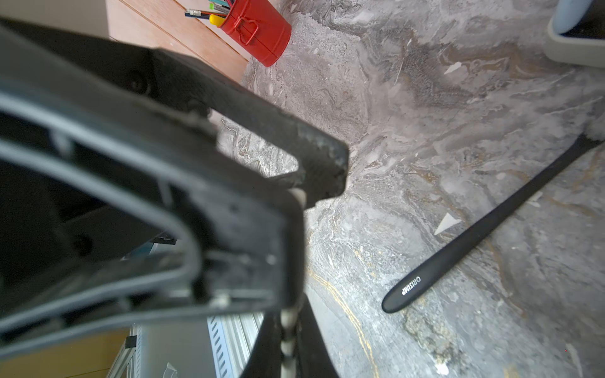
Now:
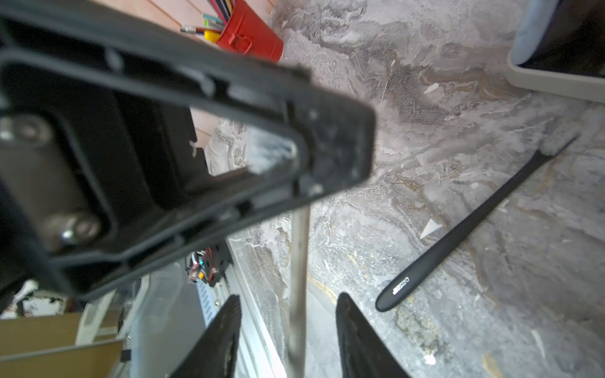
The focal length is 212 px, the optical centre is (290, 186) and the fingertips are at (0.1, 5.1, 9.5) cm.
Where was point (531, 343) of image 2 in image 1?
[566, 359]
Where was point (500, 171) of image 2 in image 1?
[533, 159]
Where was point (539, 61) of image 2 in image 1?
[587, 30]
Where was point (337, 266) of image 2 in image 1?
[341, 261]
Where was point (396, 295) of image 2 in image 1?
[406, 296]
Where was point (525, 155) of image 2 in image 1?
[565, 141]
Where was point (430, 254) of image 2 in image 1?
[446, 252]
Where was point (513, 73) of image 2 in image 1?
[553, 44]
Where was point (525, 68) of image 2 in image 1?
[570, 37]
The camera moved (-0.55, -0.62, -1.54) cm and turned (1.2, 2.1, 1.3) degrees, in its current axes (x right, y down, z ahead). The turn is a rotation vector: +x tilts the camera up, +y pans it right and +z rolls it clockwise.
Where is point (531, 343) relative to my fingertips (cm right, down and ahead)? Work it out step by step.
Same point in image 1: (566, 359)
Lens distortion: small, but non-square pixels can throw off triangulation
Depth by eye ≈ 13.4 cm
Right of the camera ≈ 15.3 cm
Down from the camera ≈ 9.3 cm
From the fingertips = (right, down, depth) - fingertips = (15.3, 9.3, 13.4) - (0.1, 5.1, 9.5) = (15.2, 4.2, 3.9) cm
Between the fingers? no
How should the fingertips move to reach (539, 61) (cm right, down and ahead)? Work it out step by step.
Same point in image 1: (587, 30)
Lens distortion: small
Without the rotation = (587, 30) rotated by (-1.2, -2.1, -1.3) degrees = (558, 38)
Parallax in y = 38 - 61 = -23 px
Pixels from centre = 38 - 186 = -148 px
Depth = (focal length × move down - pixels from centre × move ahead) / parallax = (212 × (-0.62) - (-148) × (-1.54)) / (-23) = (-131.44 - 227.92) / (-23) = -359.36 / (-23) = 15.6 cm
Right of the camera ≈ 18.4 cm
Down from the camera ≈ -8.6 cm
From the fingertips = (right, down, depth) - fingertips = (18.4, -8.6, 15.6) - (0.1, 5.1, 9.5) = (18.3, -13.7, 6.1) cm
Between the fingers? no
